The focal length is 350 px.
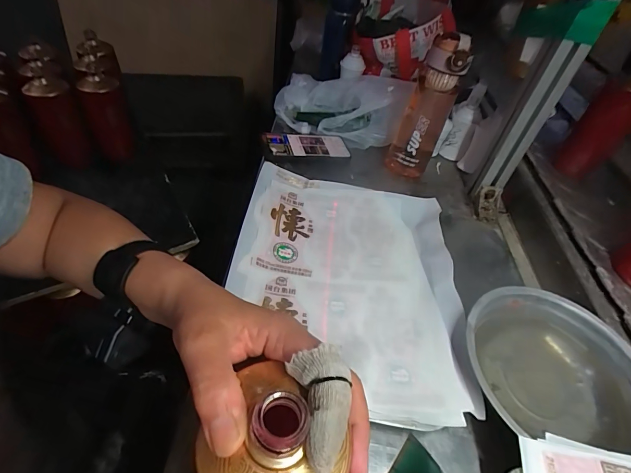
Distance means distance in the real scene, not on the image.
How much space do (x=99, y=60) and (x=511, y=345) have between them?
104.9cm

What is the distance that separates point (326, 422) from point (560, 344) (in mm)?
412

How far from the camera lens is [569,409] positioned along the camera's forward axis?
395 millimetres

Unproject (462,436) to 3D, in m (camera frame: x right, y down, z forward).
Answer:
(0.152, 0.207, 0.363)

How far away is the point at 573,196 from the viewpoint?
2.394 feet

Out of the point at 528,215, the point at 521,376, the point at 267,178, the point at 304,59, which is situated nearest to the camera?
the point at 521,376

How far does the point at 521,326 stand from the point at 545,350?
0.124 ft

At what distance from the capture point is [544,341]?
1.454 ft

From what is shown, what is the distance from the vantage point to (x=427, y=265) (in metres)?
0.495

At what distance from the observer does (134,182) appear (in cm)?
85.7

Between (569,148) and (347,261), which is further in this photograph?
(569,148)

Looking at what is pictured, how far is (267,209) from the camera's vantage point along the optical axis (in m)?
0.522

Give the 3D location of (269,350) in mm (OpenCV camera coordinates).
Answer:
(-27, 68, 209)

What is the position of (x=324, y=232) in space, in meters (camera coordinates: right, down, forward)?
(0.014, -0.007, 0.541)

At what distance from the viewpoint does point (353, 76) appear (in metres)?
0.801

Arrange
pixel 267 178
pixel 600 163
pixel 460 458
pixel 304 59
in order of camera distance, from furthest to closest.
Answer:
pixel 304 59
pixel 600 163
pixel 267 178
pixel 460 458

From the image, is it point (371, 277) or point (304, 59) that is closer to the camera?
point (371, 277)

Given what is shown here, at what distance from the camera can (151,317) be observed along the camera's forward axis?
0.282m

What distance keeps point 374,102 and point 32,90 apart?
2.263ft

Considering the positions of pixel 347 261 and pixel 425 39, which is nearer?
pixel 347 261

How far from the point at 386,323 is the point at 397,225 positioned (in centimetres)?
18.5

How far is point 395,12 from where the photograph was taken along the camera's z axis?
2.904ft

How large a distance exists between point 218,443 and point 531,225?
2.254 ft
